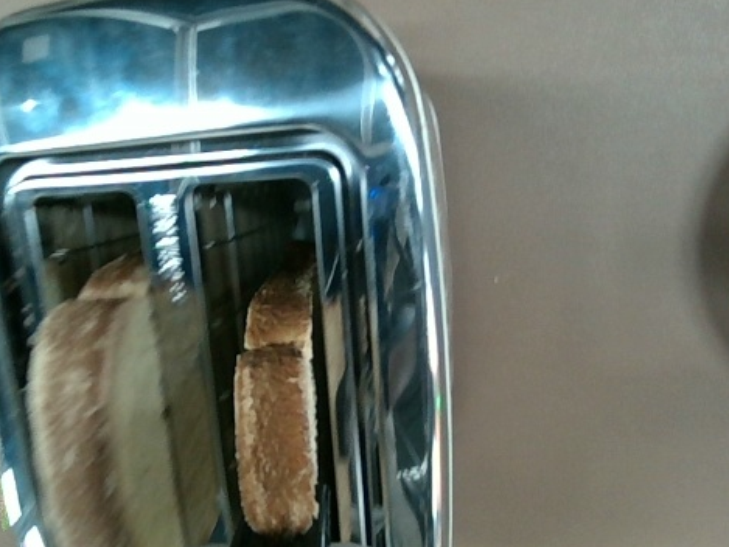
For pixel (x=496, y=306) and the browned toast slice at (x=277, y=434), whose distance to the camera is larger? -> Pixel (x=496, y=306).
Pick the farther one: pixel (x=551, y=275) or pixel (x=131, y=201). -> Pixel (x=551, y=275).
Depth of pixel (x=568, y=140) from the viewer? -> Approximately 32.7 centimeters.
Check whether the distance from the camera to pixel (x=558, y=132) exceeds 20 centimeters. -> Yes.
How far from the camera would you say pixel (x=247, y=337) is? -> Approximately 16.2 centimeters.
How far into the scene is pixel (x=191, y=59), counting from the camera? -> Approximately 15.9 centimeters.
